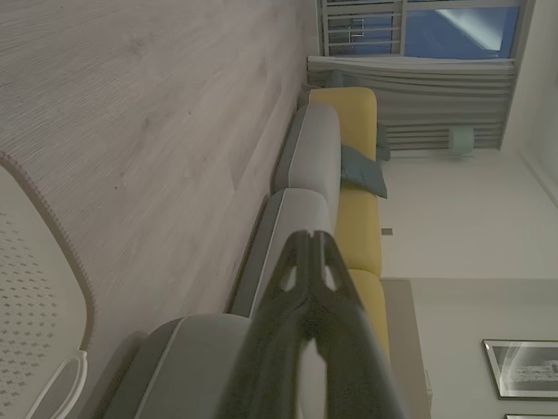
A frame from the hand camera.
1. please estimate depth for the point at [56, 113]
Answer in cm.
67.1 cm
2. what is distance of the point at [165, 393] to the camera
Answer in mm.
717 mm
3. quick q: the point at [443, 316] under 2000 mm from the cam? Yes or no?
no
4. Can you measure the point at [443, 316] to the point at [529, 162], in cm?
229.0 cm
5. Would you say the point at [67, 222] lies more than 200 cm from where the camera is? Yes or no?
no
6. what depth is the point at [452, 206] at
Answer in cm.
338.3 cm
